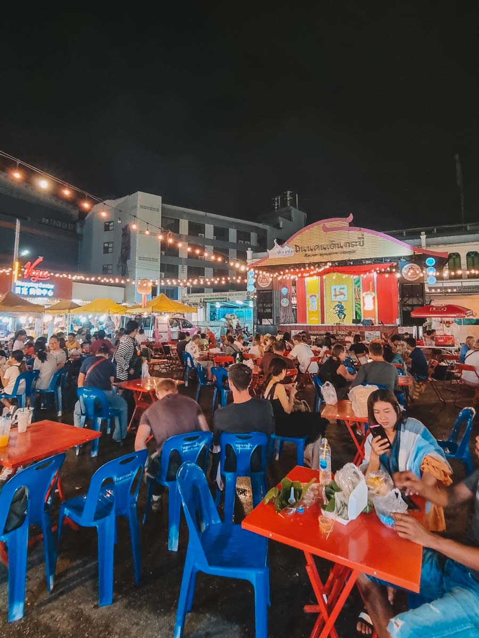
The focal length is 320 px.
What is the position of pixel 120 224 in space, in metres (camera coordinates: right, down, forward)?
(-11.26, -8.95, 30.08)

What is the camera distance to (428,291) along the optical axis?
2017cm

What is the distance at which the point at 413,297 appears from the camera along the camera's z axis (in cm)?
1780

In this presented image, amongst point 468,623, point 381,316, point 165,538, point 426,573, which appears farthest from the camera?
point 381,316

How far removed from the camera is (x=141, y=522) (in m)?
3.26

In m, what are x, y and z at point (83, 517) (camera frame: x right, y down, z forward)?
(-1.13, 1.44, 2.32)

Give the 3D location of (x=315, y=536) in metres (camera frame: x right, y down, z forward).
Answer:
(0.41, 1.16, 1.71)

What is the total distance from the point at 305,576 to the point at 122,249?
30.5 metres

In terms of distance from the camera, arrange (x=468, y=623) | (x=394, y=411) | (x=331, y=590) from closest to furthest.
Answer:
(x=468, y=623) → (x=331, y=590) → (x=394, y=411)

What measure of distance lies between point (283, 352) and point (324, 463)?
546 cm

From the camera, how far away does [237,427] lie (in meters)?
3.21

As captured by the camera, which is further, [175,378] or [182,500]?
[175,378]

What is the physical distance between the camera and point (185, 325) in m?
21.3

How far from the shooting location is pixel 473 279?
1934cm

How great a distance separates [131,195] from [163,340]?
60.6 ft

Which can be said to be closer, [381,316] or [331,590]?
[331,590]

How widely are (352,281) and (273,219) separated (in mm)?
23494

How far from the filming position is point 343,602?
167 centimetres

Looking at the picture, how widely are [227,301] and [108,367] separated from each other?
74.4 ft

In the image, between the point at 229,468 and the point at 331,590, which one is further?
the point at 229,468

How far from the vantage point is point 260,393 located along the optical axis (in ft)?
27.5

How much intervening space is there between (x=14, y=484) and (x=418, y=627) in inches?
93.3

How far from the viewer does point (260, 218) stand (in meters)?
42.3
